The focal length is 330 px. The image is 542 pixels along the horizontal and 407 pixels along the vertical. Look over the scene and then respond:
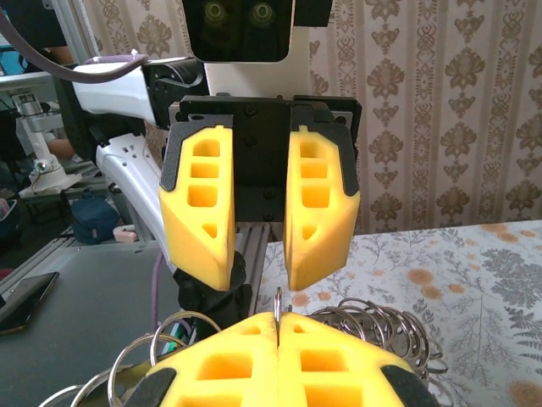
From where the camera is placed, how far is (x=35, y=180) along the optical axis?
1122 millimetres

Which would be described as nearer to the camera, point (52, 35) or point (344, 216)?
point (344, 216)

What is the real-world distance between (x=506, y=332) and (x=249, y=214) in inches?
16.88

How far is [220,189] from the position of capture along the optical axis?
118 mm

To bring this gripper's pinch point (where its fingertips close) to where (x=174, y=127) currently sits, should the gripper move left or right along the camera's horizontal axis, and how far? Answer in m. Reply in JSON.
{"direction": "left", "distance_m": 0.043}

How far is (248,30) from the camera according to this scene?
0.13 meters

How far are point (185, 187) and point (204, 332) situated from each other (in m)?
0.39

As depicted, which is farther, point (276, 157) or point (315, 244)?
point (276, 157)

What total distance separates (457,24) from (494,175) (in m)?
0.31

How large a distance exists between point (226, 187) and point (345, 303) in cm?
44.6

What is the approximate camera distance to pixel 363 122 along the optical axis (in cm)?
65.8

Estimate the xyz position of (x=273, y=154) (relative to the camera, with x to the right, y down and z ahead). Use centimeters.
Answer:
(0.0, -2.4, 16.7)

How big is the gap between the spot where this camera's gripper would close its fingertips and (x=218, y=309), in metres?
0.36

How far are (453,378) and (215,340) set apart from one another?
1.363ft

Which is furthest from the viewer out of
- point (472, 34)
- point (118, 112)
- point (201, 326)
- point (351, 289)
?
point (472, 34)

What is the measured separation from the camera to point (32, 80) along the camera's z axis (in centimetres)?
71.7

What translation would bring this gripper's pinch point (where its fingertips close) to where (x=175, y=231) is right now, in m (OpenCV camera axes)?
(-0.035, -0.026, 0.021)

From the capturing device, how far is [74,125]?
416 millimetres

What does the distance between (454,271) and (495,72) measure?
1.227 ft

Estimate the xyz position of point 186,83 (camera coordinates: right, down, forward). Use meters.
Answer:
(-0.070, -0.096, 0.265)

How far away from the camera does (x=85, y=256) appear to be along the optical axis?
0.77m

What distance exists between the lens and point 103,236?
0.82 meters

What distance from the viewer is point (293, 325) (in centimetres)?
8.2

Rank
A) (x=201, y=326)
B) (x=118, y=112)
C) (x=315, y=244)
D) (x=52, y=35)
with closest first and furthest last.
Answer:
1. (x=315, y=244)
2. (x=118, y=112)
3. (x=201, y=326)
4. (x=52, y=35)

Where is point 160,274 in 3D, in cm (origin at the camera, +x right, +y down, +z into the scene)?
(-22.6, 14.2, 66.0)

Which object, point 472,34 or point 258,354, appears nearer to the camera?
point 258,354

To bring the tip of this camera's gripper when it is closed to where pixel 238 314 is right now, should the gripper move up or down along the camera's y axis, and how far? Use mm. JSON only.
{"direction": "down", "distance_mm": 120}
